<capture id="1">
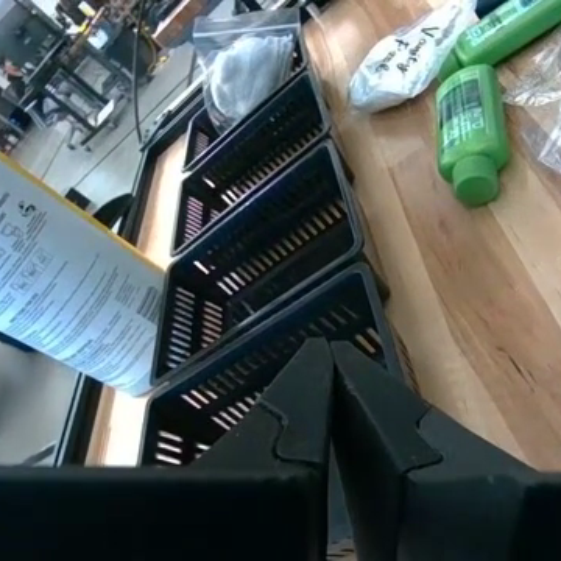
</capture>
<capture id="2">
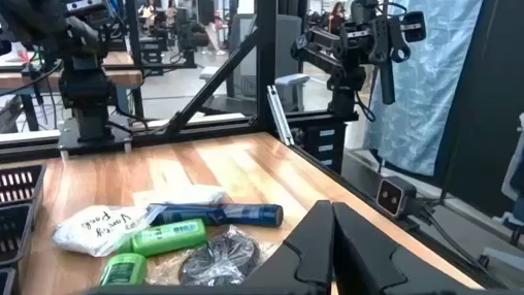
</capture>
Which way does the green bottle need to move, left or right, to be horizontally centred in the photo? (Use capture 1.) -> left
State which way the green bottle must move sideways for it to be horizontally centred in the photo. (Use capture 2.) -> right
